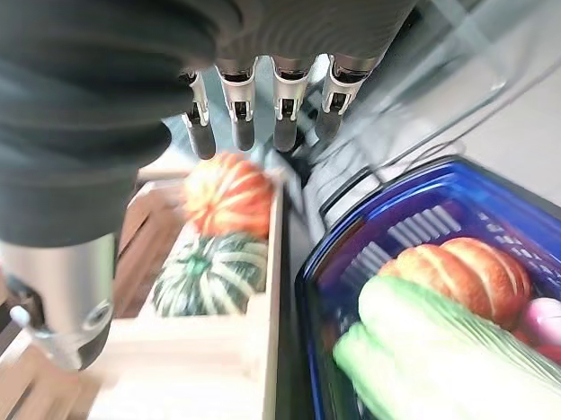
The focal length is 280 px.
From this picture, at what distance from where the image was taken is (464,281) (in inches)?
13.02

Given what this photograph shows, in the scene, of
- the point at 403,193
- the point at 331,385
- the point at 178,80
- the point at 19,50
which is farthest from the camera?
the point at 403,193

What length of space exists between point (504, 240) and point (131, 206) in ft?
2.230

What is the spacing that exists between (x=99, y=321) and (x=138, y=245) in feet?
1.970

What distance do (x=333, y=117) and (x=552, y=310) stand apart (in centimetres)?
31.8

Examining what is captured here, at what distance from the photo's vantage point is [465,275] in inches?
13.20

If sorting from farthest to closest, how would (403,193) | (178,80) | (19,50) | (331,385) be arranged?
(403,193) → (331,385) → (178,80) → (19,50)

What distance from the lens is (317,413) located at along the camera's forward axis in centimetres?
32.2

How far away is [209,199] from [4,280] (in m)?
0.501

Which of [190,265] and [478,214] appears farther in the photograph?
[190,265]

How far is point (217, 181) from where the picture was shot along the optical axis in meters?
0.569

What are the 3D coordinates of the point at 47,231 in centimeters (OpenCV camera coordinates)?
(-5.4, 0.5, 6.4)

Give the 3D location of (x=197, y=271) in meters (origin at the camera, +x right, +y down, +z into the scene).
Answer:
(-0.137, 0.101, 0.458)

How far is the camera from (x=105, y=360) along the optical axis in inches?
15.79

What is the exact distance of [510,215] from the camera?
333mm

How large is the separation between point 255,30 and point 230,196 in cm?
50.0

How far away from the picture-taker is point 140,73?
0.054 m

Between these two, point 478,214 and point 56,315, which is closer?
point 56,315

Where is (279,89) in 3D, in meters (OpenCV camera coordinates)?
(-0.001, -0.058, 0.140)

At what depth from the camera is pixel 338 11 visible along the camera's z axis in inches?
2.62

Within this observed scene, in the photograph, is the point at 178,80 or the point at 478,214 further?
the point at 478,214

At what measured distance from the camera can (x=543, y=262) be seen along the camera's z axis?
0.306m
